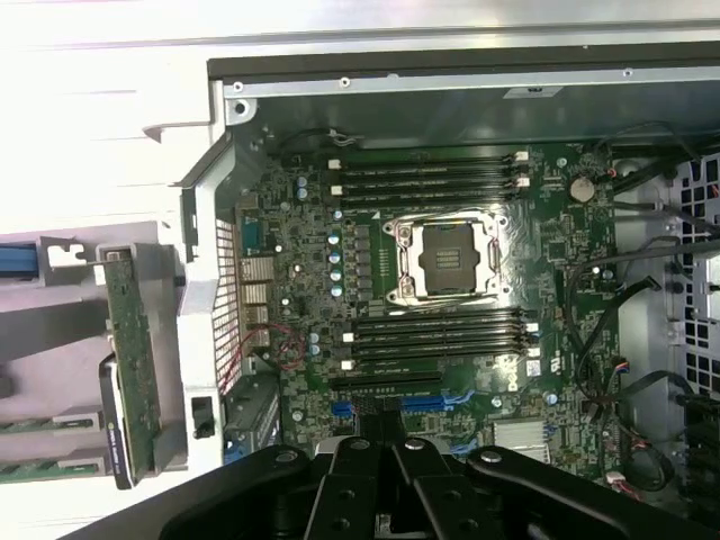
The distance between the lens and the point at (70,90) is 0.37 m.
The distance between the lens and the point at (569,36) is 0.37 m.
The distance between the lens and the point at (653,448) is 0.37 m.
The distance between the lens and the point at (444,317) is 0.36 m.
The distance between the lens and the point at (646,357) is 0.38 m.
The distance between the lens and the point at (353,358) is 0.35 m.
